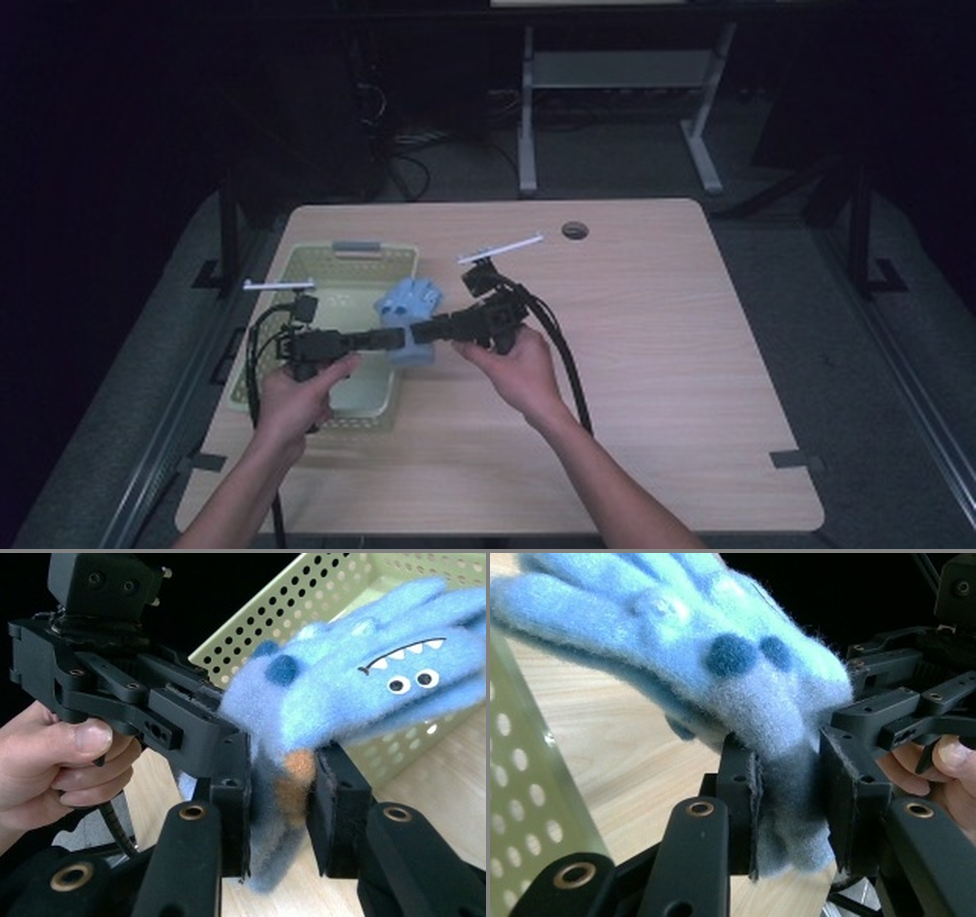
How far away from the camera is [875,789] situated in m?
0.060

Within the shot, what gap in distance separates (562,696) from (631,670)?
19.1cm

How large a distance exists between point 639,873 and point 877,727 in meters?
0.096

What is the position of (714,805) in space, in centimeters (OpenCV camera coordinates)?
(-0.3, 1.3, 6.1)

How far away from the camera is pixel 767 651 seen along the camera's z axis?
86 mm

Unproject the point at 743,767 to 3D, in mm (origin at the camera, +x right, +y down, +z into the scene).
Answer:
(2, 7, 71)

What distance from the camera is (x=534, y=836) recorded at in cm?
13.9

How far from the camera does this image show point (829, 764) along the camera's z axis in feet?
0.256

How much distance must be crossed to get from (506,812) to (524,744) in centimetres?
3.4

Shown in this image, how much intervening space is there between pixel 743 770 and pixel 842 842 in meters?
0.025

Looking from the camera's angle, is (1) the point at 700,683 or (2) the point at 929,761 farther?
(2) the point at 929,761

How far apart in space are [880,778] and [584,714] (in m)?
0.232

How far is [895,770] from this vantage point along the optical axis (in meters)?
0.191

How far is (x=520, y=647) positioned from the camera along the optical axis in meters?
0.238

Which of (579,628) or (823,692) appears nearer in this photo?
(579,628)

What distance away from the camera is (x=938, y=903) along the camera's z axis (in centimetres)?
3.9

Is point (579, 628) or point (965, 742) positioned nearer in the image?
point (579, 628)

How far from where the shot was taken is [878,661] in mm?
159

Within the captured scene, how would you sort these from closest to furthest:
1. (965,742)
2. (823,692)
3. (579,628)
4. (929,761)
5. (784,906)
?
(579,628), (823,692), (965,742), (929,761), (784,906)

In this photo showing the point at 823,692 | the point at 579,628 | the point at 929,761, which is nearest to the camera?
the point at 579,628

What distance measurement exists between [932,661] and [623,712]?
22.1 centimetres

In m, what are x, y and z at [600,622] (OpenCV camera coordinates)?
(-0.029, -0.025, 0.076)

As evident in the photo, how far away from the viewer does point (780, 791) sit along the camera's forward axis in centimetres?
8.2
